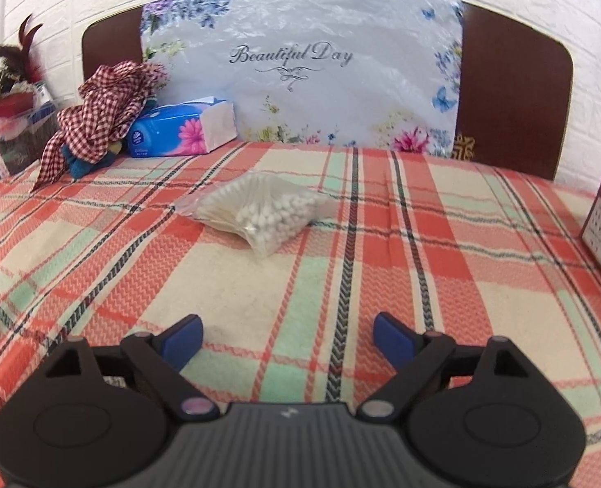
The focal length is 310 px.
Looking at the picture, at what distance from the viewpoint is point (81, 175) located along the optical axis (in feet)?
1.04

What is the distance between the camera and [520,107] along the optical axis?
330mm

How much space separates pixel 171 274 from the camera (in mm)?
182

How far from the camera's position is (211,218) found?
0.21 meters

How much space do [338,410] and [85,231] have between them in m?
0.26

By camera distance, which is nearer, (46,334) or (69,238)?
(46,334)

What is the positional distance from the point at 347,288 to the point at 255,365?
0.07 metres

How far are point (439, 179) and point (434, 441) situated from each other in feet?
1.03

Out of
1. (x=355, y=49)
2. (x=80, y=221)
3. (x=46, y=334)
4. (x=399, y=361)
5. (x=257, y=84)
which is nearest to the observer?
(x=399, y=361)

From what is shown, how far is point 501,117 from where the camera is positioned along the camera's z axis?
0.35m

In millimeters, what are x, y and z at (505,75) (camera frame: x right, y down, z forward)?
(294, -238, 312)

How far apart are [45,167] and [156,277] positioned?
11.77 inches

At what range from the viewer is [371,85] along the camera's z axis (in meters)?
0.36

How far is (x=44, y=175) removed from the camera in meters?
0.30

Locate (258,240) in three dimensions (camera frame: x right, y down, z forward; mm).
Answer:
(-26, -2, 189)

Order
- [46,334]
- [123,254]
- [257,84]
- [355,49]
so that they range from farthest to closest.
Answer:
[257,84], [355,49], [123,254], [46,334]

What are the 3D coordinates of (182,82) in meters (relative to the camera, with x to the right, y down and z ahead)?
(-0.177, -0.247, 0.394)

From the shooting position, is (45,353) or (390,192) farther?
(390,192)

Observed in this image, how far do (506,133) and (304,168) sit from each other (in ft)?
1.04

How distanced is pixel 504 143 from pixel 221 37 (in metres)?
0.44

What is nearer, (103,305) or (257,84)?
(103,305)

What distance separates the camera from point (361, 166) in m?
0.33

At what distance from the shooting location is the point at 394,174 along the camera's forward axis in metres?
0.31
